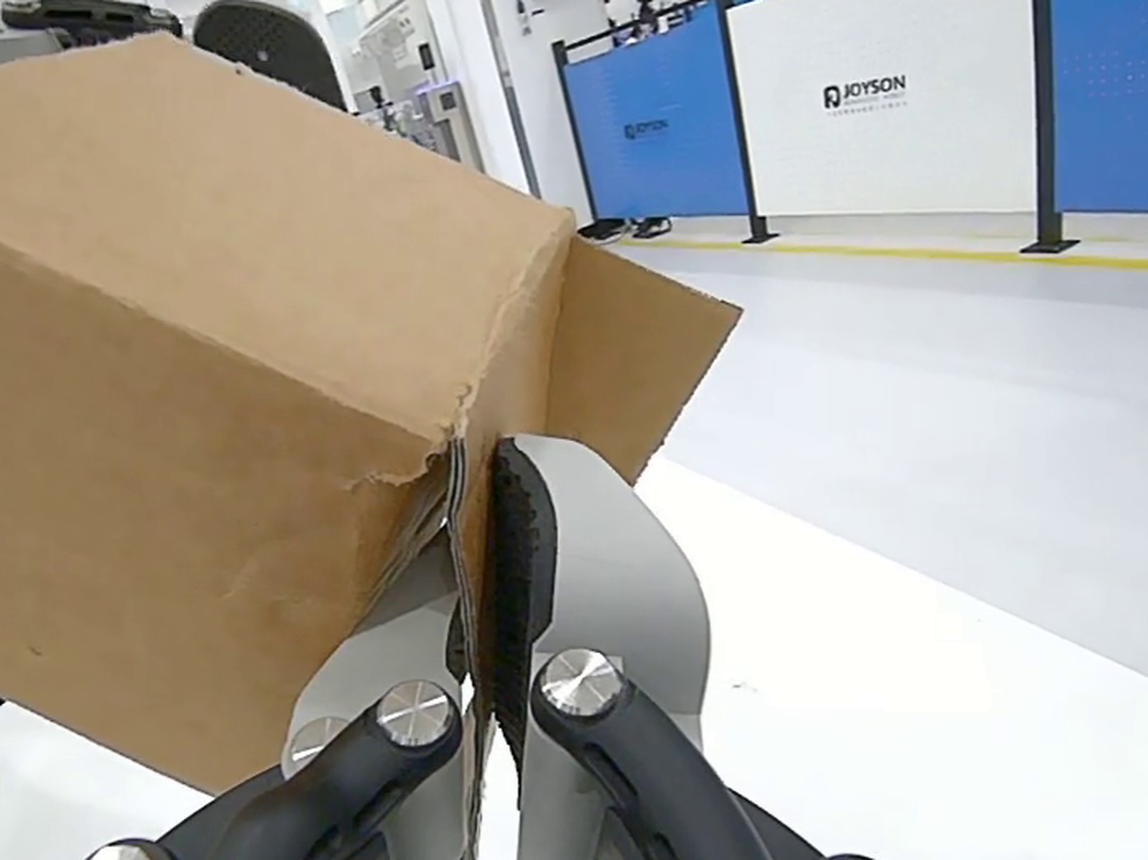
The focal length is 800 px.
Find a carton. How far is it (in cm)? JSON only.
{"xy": [89, 347], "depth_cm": 8.6}
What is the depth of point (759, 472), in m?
2.058
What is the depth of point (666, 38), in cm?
368.1
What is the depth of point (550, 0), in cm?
408.9
